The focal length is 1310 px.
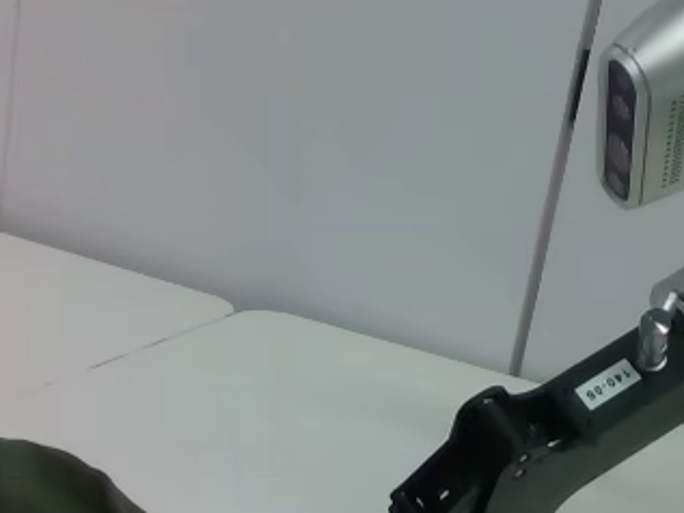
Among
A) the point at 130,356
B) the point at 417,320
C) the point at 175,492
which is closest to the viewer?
the point at 175,492

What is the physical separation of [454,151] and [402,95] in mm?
47

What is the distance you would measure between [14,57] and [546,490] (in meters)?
0.59

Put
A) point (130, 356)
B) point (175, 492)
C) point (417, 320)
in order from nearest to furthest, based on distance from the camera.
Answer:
point (175, 492) → point (130, 356) → point (417, 320)

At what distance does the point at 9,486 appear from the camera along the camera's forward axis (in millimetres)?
520

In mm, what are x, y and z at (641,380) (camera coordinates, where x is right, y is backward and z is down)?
(102, -442, 42)

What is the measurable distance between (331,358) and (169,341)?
9.6 cm

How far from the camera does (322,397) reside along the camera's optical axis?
71.8cm

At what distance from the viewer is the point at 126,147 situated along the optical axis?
0.90 meters

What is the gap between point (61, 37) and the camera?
35.66 inches

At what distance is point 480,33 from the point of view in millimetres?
786

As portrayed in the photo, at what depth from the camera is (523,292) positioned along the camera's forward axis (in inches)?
31.84

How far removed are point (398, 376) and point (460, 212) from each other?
0.11 metres

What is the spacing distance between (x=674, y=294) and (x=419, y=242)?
0.38m

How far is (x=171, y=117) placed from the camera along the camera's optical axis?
34.83 inches

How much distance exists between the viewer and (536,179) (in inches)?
31.10

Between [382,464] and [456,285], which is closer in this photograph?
[382,464]

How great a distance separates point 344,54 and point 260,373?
214 mm

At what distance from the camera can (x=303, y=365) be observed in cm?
76.7

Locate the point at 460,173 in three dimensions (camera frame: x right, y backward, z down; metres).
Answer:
(0.073, -0.809, -0.051)

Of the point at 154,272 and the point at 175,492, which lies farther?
the point at 154,272

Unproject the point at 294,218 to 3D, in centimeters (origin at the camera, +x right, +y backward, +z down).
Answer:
(-3.1, -86.3, -2.4)

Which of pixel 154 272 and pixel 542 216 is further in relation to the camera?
pixel 154 272
